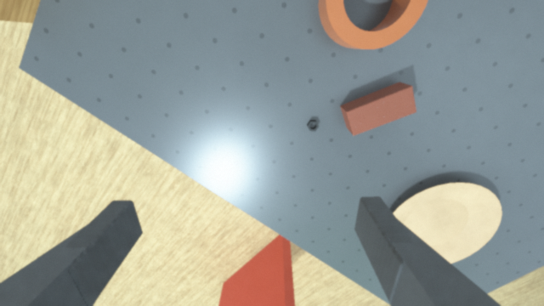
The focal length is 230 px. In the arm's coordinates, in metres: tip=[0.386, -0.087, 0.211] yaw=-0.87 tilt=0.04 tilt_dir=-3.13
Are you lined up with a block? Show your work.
Block: pixel (379, 108)
Spot straight below the gripper: (266, 95)
Gap right in the picture ≈ 0.158 m
Gap up in the picture ≈ -0.013 m
Picture right, in the arm's axes = (cos(yaw), sin(yaw)) = (cos(-0.87), sin(-0.87)) = (0.645, -0.764)
Picture up, in the arm's axes = (-sin(yaw), cos(yaw)) = (0.764, 0.645)
Move = gap right * picture right + gap up * picture up = 0.158 * (0.645, -0.764) + (-0.013) * (0.764, 0.645) = (0.092, -0.129) m
New position = tip + move = (0.386, -0.087) + (0.092, -0.129) = (0.478, -0.216) m
Distance to move = sqrt(0.092^2 + (-0.129)^2) = 0.158 m
Lined up (within 0.02 m)? 0.158 >= 0.02, so no
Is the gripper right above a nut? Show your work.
Nut: pixel (314, 127)
Spot straight below the gripper: (266, 95)
Gap right in the picture ≈ 0.075 m
Gap up in the picture ≈ -0.052 m
Picture right, in the arm's axes = (cos(yaw), sin(yaw)) = (cos(-0.87), sin(-0.87)) = (0.645, -0.764)
Picture up, in the arm's axes = (-sin(yaw), cos(yaw)) = (0.764, 0.645)
Move = gap right * picture right + gap up * picture up = 0.075 * (0.645, -0.764) + (-0.052) * (0.764, 0.645) = (0.009, -0.091) m
New position = tip + move = (0.386, -0.087) + (0.009, -0.091) = (0.395, -0.178) m
Distance to move = sqrt(0.009^2 + (-0.091)^2) = 0.091 m
Lined up (within 0.02 m)? 0.091 >= 0.02, so no
